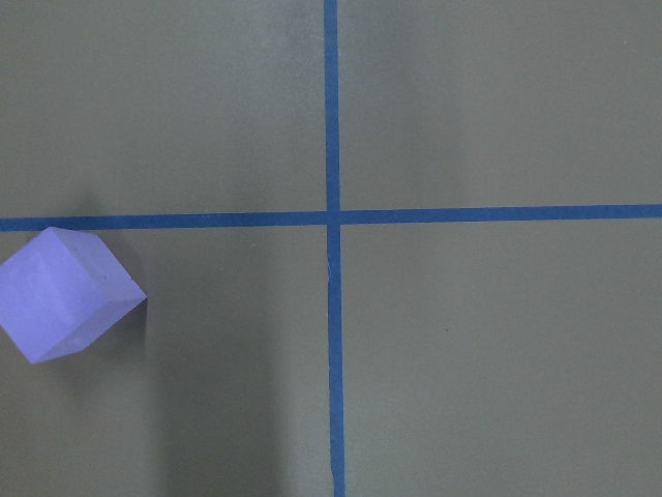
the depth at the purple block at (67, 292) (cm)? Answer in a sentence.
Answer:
The purple block at (67, 292) lies at roughly 28.7 cm from the camera.
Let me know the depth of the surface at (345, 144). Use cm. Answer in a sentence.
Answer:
In this image, the depth of the surface at (345, 144) is roughly 35.4 cm.
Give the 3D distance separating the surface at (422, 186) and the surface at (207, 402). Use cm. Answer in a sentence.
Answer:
The actual distance between the surface at (422, 186) and the surface at (207, 402) is close to 22.3 cm.
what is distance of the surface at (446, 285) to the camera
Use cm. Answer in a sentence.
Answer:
Looking through the camera, the surface at (446, 285) is about 35.1 cm away.
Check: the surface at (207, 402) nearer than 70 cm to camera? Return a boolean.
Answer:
True
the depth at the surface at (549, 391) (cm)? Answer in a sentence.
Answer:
The surface at (549, 391) has a depth from the camera of 34.9 cm.
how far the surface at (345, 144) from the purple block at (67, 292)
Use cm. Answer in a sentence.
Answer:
Measured point to point, the surface at (345, 144) and the purple block at (67, 292) are 21.0 cm apart.
